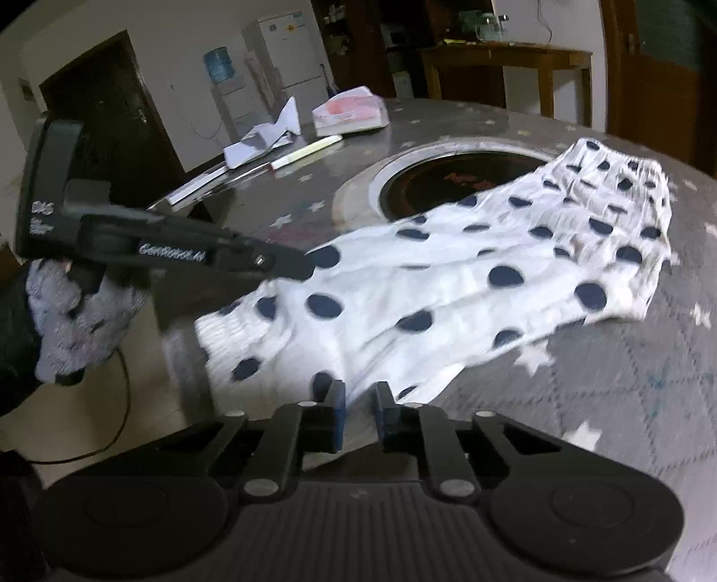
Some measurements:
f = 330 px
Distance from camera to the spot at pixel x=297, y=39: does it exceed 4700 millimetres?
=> no
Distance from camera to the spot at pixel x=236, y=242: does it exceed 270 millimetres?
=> no
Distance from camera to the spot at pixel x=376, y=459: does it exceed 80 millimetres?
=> yes
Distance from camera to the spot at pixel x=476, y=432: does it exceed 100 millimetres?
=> no
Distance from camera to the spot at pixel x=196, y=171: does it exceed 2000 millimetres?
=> yes
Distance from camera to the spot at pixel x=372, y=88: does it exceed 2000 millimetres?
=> yes
